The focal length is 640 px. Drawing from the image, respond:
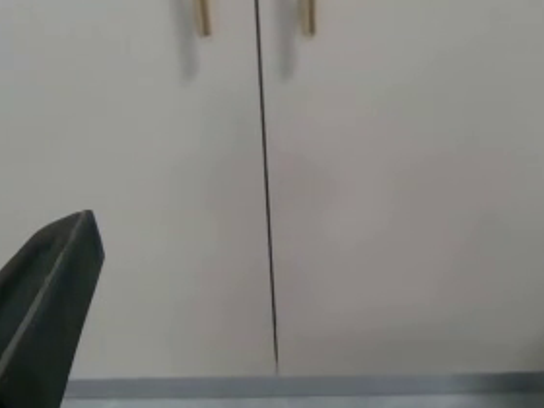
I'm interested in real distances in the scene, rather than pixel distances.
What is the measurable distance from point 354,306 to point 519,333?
8.05 inches

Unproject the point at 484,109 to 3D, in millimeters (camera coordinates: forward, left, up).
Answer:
(548, -183, 82)

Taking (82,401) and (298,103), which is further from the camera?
(82,401)

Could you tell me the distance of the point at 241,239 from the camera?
63.2 cm

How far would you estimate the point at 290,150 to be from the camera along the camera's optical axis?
1.874ft

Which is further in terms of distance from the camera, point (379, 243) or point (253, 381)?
point (253, 381)

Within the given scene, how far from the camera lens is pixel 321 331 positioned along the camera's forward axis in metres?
0.71

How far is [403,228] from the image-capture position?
0.63m

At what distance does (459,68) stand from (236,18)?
18.7 centimetres

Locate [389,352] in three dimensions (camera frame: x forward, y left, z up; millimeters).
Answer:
(739, -139, -178)

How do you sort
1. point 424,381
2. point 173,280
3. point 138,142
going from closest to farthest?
point 138,142, point 173,280, point 424,381

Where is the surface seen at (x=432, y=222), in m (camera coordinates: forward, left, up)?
(0.621, -0.157, -0.018)

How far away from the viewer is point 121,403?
2.789ft

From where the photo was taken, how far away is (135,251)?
639 mm

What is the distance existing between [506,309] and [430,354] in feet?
0.35

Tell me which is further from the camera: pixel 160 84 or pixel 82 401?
pixel 82 401

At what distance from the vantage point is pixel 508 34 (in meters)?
0.51

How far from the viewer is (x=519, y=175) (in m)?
0.59

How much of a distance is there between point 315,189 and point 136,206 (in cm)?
17.1

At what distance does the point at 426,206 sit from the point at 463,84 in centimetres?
12.8

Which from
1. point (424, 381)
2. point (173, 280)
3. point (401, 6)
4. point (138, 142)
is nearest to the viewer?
point (401, 6)

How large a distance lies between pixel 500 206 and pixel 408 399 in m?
0.36

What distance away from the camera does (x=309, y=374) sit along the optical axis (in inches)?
29.89
